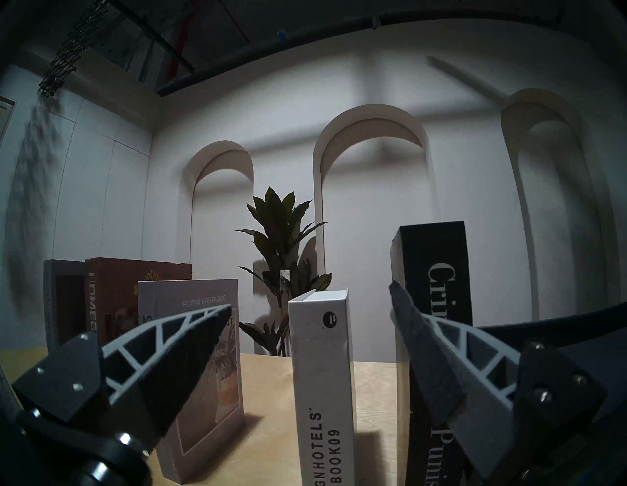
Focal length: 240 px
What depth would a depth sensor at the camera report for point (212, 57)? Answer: 3.63 meters
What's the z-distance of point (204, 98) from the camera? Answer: 2.14 meters
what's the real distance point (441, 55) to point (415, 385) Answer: 2.22 meters
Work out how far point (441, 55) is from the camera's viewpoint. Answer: 1.50 meters
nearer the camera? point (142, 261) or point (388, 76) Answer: point (142, 261)
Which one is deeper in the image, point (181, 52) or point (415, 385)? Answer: point (181, 52)
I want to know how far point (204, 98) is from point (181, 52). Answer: 2.02 meters
